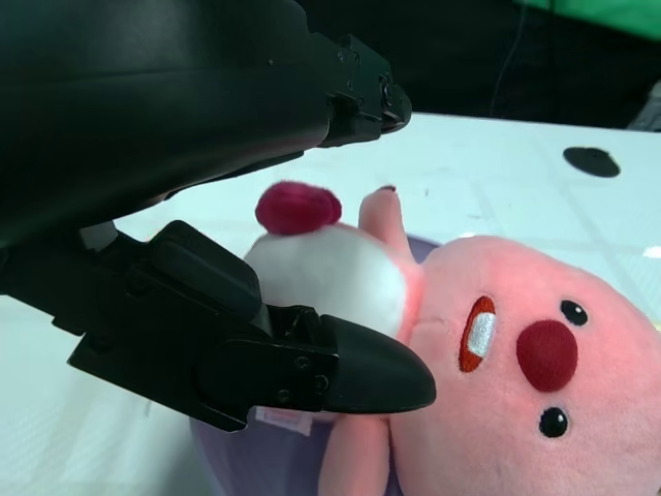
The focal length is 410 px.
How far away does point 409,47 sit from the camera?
0.641 metres

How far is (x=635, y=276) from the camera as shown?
317 millimetres

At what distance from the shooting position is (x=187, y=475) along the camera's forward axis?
19.0 centimetres

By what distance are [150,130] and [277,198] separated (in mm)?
103

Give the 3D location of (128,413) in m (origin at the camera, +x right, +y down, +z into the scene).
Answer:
(-0.106, 0.085, 0.207)

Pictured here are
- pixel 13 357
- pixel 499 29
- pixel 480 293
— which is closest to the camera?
pixel 480 293

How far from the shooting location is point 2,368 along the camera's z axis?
0.713ft

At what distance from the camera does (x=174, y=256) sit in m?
0.087

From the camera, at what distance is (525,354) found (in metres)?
0.135

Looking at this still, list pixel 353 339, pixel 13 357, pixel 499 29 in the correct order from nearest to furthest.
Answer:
pixel 353 339 < pixel 13 357 < pixel 499 29

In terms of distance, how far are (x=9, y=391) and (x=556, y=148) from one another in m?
0.512

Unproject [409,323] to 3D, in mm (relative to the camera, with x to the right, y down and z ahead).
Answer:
(27, 28, 153)

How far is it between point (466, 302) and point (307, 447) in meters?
0.109

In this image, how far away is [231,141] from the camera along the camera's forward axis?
0.070 metres

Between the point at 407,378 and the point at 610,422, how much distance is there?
71 mm

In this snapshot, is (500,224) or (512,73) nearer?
(500,224)

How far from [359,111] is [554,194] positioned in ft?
1.086

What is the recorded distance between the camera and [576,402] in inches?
4.99

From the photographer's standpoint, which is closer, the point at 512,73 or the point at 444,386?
the point at 444,386

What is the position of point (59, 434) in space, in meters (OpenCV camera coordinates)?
(-0.135, 0.091, 0.197)

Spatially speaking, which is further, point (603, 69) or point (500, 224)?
point (603, 69)

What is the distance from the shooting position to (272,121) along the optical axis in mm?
76

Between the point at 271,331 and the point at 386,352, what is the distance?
31 mm
